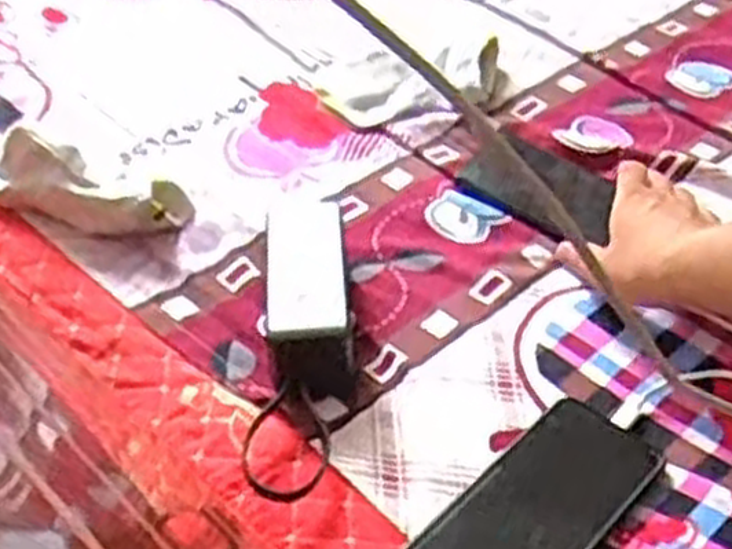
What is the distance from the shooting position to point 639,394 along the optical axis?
2.089 ft

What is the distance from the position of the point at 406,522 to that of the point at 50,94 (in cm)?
48.1

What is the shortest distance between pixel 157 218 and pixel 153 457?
188mm

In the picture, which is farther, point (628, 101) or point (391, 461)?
point (628, 101)

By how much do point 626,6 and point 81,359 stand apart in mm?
586

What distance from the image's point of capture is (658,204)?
26.70 inches

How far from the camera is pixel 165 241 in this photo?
74.9 cm

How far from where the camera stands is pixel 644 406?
0.632 meters

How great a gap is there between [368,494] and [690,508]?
18.1 centimetres

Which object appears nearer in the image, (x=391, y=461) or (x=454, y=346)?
(x=391, y=461)

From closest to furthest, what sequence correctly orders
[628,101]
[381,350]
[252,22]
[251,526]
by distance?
[251,526] → [381,350] → [628,101] → [252,22]

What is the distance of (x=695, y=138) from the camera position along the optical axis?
835mm

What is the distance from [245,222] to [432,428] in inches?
8.77

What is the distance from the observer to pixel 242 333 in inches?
27.37

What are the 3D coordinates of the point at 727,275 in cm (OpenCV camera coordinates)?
(20.1, 0.0, 57.5)

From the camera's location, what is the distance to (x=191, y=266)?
0.726 metres

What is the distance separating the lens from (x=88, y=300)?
2.316 ft

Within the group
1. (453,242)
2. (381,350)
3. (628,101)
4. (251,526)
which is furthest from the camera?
(628,101)

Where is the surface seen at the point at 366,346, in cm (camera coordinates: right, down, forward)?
(0.1, 4.5, 67.8)

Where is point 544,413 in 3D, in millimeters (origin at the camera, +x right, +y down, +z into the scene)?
(106, 83, 625)

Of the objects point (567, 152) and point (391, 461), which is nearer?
point (391, 461)

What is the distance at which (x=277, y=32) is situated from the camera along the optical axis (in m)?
0.950

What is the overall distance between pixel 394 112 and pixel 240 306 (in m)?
0.228
